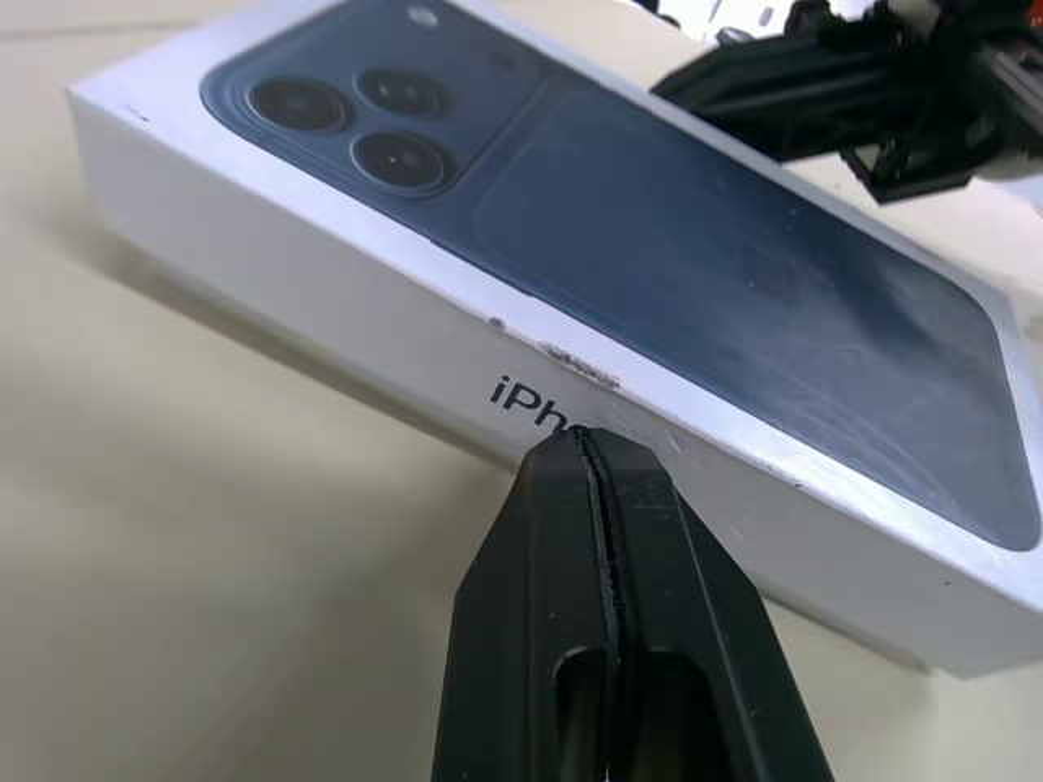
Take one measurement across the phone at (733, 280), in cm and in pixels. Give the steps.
Actual span ≈ 15.9 cm
Edges: (280, 36), (1021, 436)
Span in pixels = √((1021 - 280)² + (436 - 36)²) = 842 px
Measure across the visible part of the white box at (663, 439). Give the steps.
Actual span ≈ 17.8 cm
Edges: (140, 55), (984, 674)
Span in pixels = √((984 - 140)² + (674 - 55)²) = 1047 px
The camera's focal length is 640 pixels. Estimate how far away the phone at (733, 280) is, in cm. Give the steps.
Depth = focal length × actual span / span in pixels = 640 × 15.9 / 842 = 12.1 cm
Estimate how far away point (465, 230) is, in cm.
10.0
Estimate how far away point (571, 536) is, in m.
0.067
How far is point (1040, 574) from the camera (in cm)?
10.0
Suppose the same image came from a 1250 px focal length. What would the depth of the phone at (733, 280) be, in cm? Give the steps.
Depth = focal length × actual span / span in pixels = 1250 × 15.9 / 842 = 23.6 cm
